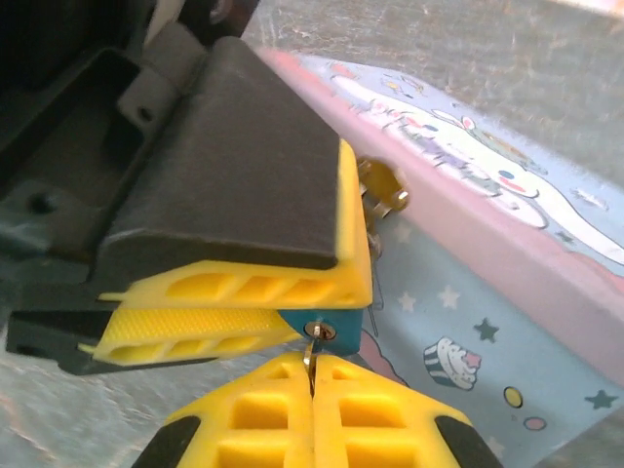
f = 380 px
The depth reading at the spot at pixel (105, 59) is 7cm.
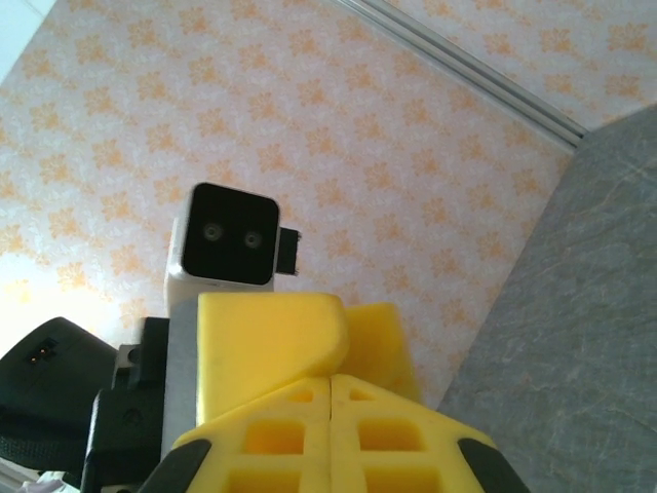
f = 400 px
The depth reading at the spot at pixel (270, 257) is 18cm.
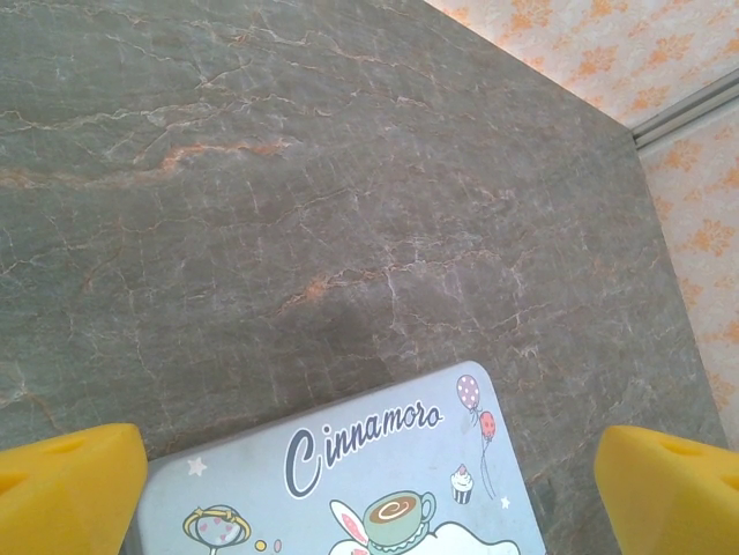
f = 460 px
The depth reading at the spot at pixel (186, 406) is 22cm.
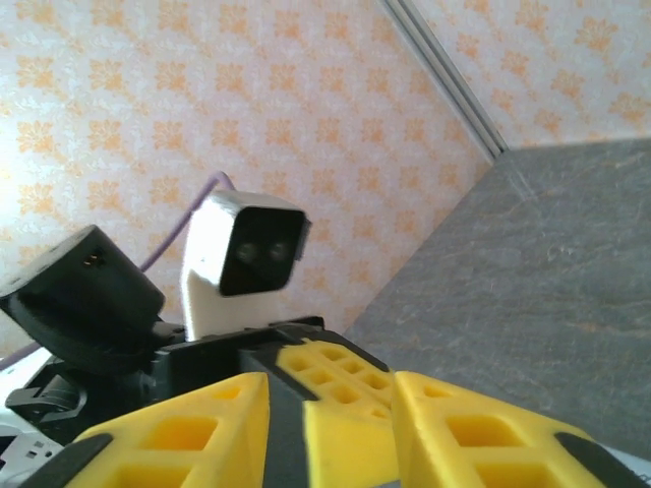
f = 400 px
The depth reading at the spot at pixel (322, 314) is 80cm.
